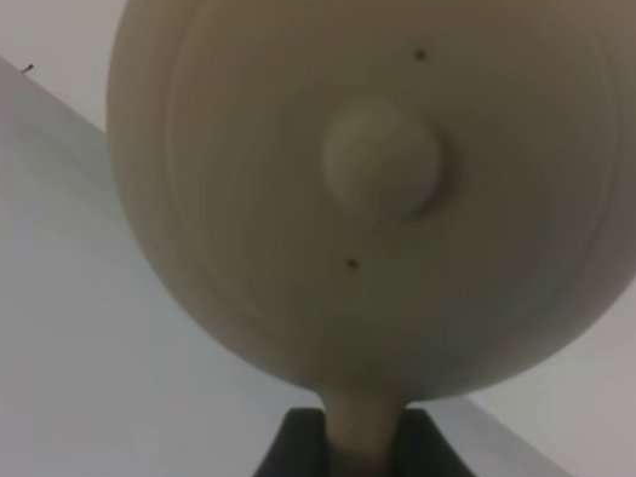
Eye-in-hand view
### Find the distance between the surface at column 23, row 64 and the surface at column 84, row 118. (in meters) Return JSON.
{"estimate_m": 0.031}

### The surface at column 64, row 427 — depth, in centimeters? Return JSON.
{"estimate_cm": 34.7}

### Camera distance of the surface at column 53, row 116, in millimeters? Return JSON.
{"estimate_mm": 321}

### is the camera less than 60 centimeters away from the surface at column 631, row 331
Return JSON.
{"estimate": true}

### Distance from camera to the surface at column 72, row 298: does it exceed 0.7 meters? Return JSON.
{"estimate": false}

